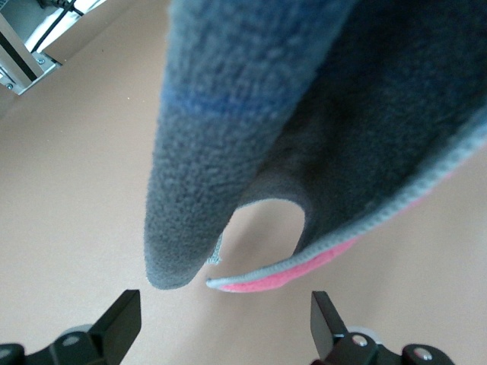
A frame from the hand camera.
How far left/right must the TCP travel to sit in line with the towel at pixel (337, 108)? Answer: 4.9 cm right
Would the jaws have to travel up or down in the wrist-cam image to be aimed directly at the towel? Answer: up
